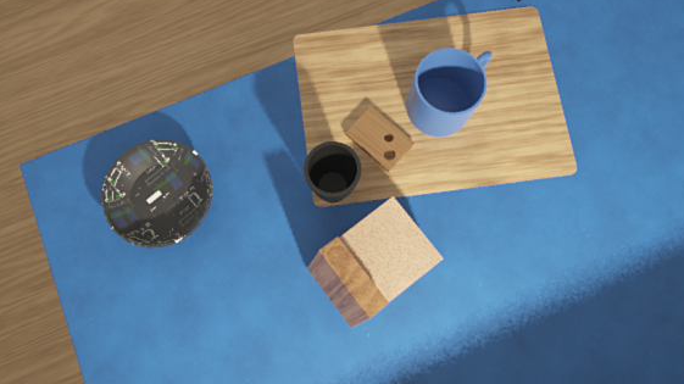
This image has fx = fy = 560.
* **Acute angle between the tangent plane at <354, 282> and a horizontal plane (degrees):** 12
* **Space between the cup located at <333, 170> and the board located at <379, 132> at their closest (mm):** 39
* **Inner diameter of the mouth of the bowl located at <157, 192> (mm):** 133
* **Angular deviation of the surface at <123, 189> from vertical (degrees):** 43
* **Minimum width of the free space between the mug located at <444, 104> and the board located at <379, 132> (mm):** 21
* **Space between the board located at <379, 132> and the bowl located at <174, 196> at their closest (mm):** 183
